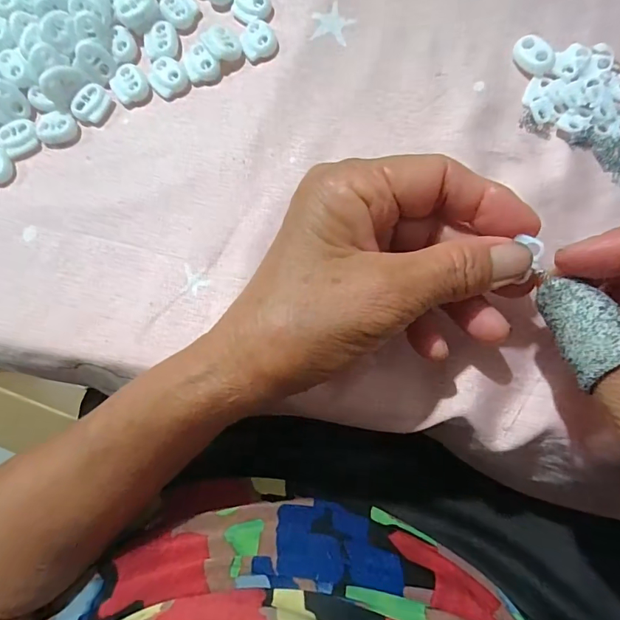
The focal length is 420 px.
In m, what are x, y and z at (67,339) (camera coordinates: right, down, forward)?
(-0.125, 0.015, 0.217)

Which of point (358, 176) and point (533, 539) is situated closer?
point (358, 176)

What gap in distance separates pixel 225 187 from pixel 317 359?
0.12 meters

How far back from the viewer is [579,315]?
5.86 inches

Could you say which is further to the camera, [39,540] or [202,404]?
[39,540]

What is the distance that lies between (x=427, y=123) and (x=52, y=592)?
30.0cm

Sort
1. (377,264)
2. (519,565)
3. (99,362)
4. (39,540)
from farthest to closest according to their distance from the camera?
(519,565) > (99,362) > (39,540) > (377,264)

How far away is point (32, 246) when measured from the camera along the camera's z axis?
8.90 inches

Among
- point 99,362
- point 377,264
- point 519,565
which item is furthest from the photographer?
point 519,565

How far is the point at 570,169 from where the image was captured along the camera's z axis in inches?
8.13

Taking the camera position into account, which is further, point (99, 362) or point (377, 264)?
point (99, 362)

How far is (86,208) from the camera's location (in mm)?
226

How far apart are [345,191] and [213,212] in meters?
0.10

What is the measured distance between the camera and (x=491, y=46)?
222mm

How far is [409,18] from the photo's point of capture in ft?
0.75

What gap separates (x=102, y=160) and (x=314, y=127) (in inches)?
4.68

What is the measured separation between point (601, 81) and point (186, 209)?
8.65 inches

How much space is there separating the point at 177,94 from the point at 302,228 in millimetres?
143

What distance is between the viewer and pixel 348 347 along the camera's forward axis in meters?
0.14

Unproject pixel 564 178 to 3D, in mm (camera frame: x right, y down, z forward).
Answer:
(125, -65, 206)

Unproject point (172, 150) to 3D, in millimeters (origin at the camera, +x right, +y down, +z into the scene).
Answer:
(-75, -87, 229)

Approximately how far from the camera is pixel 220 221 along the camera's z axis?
8.60 inches

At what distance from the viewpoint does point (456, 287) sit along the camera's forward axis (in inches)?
5.93
